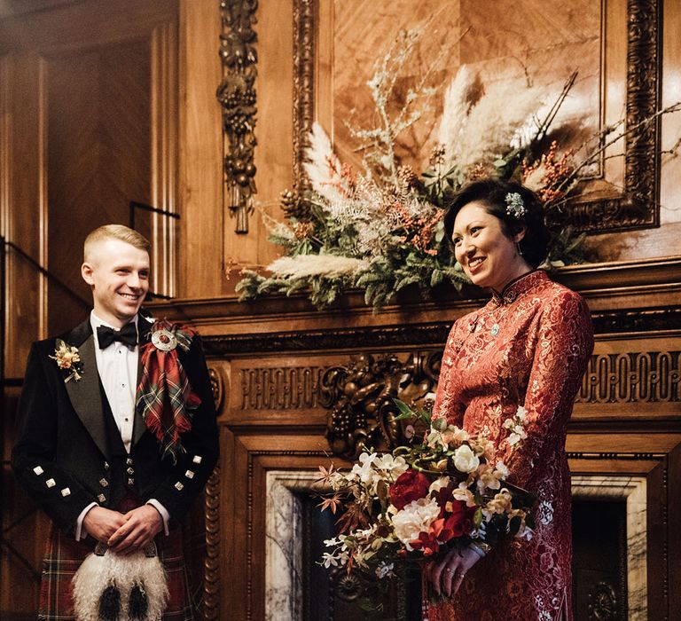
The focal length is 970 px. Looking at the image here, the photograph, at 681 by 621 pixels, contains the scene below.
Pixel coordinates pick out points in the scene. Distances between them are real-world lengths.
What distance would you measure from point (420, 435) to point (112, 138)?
97.4 inches

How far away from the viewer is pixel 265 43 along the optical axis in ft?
14.1

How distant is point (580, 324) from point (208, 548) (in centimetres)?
234

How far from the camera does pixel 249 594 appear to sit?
158 inches

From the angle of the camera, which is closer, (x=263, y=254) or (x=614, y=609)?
(x=614, y=609)

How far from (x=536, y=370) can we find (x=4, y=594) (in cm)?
368

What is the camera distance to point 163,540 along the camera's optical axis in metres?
3.03

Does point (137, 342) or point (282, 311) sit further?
point (282, 311)

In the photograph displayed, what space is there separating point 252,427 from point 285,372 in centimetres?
28

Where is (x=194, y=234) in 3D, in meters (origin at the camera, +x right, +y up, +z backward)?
(-0.66, 0.34, -4.39)

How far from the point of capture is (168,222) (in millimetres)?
4566

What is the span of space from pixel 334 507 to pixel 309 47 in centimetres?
239

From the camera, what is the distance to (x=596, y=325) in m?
3.30

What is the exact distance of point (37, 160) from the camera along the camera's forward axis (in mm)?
5086

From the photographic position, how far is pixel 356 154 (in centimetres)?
403

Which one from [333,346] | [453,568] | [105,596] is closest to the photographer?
[453,568]

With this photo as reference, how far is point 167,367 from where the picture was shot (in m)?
3.08

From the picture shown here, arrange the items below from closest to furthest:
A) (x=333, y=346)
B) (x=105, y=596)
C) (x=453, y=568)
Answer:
(x=453, y=568) < (x=105, y=596) < (x=333, y=346)

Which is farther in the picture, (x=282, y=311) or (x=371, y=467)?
(x=282, y=311)

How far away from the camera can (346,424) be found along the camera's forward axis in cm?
379

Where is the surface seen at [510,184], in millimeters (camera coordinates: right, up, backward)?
(449, 334, -2562)

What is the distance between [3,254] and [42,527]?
4.63 ft

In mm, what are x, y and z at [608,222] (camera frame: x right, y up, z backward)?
(944, 310, -3412)
